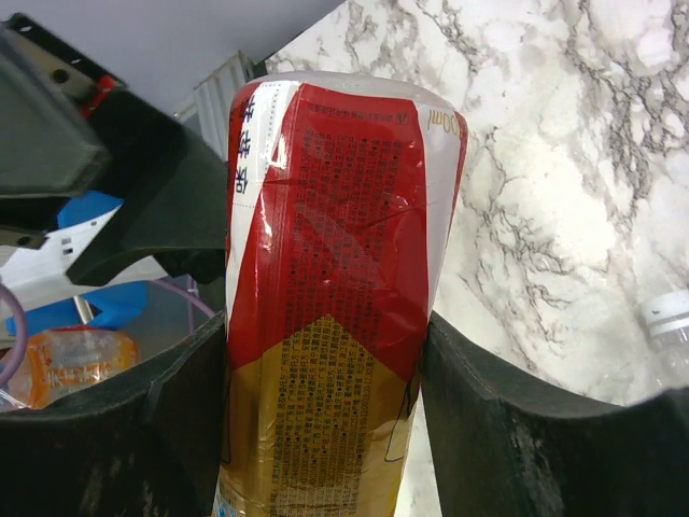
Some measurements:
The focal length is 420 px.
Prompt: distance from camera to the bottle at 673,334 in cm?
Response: 26.6

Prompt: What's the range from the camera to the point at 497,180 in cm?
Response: 37.9

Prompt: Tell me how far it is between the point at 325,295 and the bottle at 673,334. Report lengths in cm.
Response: 26.9

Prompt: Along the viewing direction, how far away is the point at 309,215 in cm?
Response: 10.3

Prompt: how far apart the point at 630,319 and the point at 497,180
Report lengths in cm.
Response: 15.4

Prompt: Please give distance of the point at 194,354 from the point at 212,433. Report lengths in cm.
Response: 2.3

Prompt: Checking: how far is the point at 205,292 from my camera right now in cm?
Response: 52.8

